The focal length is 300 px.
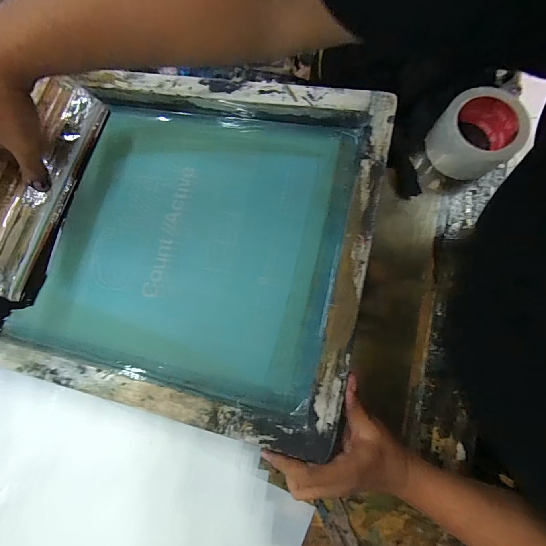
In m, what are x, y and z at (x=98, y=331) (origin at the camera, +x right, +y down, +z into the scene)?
(-0.221, 0.073, 0.360)

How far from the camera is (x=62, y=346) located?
1.161ft

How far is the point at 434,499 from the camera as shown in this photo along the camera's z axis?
31.4cm

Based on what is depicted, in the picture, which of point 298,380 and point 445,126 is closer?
point 298,380

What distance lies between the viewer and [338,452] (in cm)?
29.7

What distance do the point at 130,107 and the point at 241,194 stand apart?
0.698 feet

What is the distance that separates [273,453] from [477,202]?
16.48 inches

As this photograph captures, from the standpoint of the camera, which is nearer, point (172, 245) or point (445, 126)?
point (172, 245)

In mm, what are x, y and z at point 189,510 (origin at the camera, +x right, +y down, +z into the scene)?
(-100, 282, 341)

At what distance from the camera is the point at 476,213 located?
44.0 cm

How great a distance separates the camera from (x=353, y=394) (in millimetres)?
301

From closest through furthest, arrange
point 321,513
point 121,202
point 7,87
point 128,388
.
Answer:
point 7,87 → point 128,388 → point 321,513 → point 121,202

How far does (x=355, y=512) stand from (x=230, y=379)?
21.7 cm

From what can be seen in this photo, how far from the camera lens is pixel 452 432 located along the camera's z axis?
14.93 inches

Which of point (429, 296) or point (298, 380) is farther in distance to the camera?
point (429, 296)

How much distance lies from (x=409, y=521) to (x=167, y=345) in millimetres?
349

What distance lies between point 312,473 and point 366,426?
7.8 centimetres

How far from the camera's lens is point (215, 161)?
0.40 m

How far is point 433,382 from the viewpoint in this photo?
39.1 cm

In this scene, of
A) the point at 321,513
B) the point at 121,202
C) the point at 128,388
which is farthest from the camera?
the point at 121,202

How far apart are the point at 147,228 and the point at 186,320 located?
0.13 metres

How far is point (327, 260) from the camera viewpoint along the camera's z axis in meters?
0.36

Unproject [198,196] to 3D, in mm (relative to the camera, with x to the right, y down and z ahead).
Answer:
(-100, -100, 393)
